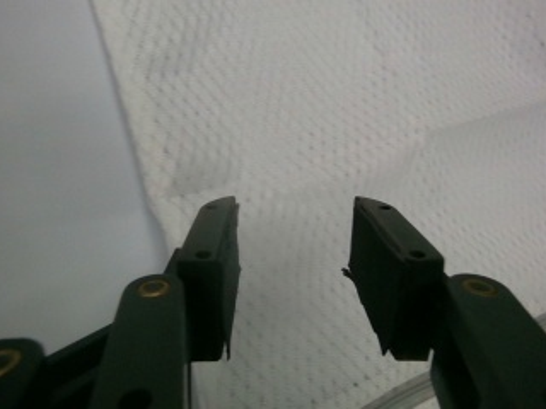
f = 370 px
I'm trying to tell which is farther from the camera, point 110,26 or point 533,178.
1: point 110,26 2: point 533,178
2: point 533,178
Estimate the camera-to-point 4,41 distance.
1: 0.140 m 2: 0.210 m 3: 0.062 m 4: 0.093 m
1: 0.140 m
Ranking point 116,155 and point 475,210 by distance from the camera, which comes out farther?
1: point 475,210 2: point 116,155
1: point 475,210
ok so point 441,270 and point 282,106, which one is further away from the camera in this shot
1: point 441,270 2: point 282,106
2: point 282,106
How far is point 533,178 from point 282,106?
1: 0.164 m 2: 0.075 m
1: 0.164 m
